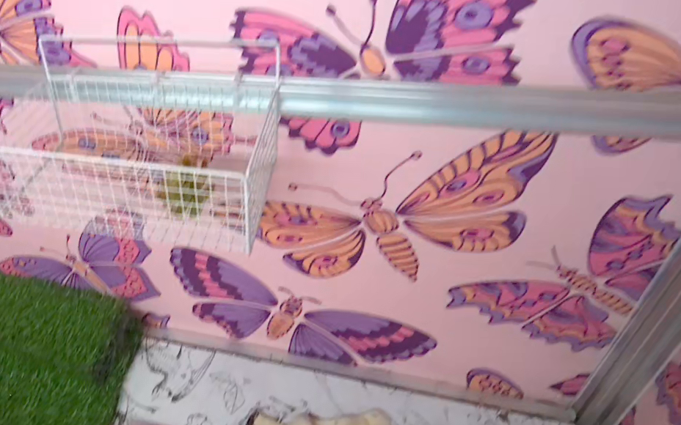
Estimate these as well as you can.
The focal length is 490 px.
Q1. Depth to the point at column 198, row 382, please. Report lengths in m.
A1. ~0.687 m

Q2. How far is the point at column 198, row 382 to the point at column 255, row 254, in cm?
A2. ~19.6 cm

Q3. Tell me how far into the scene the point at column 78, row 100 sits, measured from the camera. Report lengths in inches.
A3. ~20.0 in

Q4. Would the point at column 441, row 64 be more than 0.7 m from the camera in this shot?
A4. No

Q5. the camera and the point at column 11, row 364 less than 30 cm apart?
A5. No

